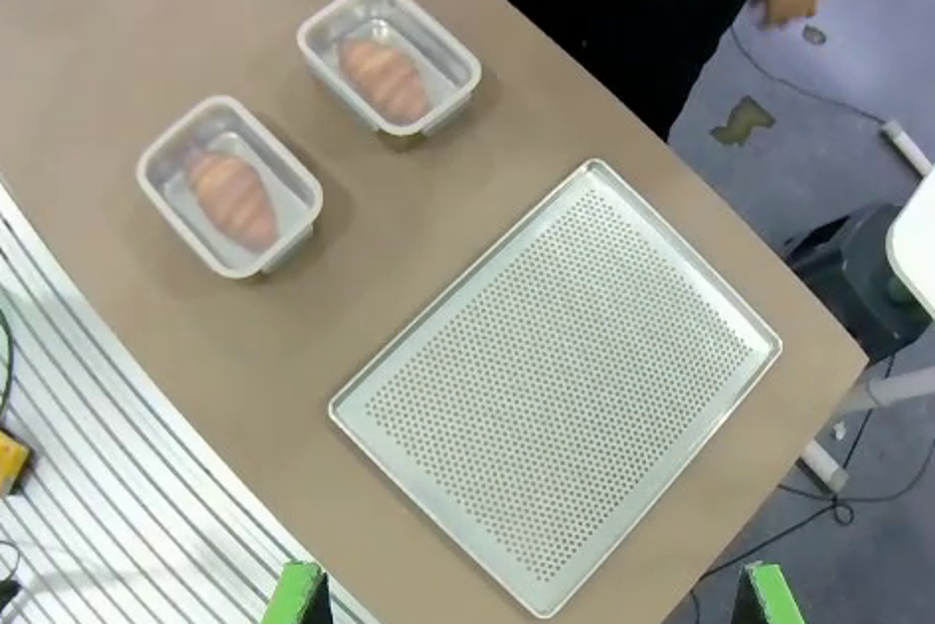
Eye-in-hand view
Question: the perforated tray at (539,405) how wide
Measure in inches. No need to be exact.
Answer: About 16in

Question: In this picture, how far from the camera is the bread at (381,72) (inches)? No need to be exact.
Answer: About 28in

Question: What is the distance between the camera and the perforated tray at (539,405) (inches)? No need to be exact.
Answer: About 29in

